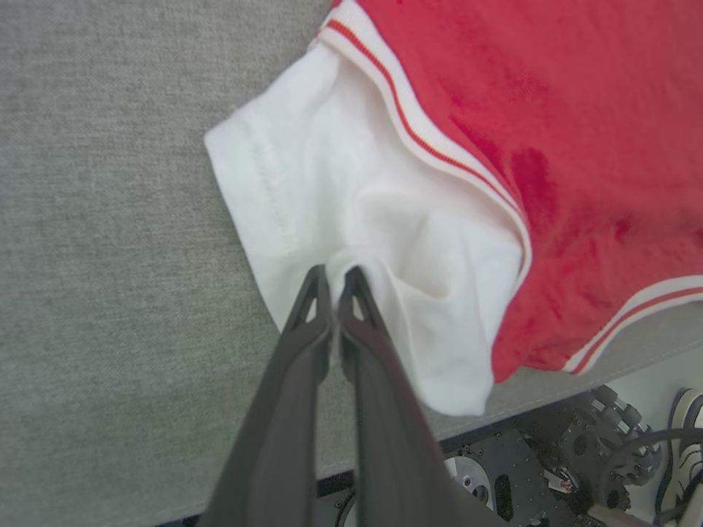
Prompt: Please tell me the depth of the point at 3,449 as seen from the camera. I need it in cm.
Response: 9.8 centimeters.

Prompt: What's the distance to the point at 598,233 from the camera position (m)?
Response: 0.170 meters.

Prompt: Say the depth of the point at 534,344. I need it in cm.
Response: 16.0 centimeters.

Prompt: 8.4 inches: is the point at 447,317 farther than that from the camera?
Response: No.

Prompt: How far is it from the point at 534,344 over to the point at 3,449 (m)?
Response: 0.196 meters.

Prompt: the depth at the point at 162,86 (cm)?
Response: 10.0 centimeters.

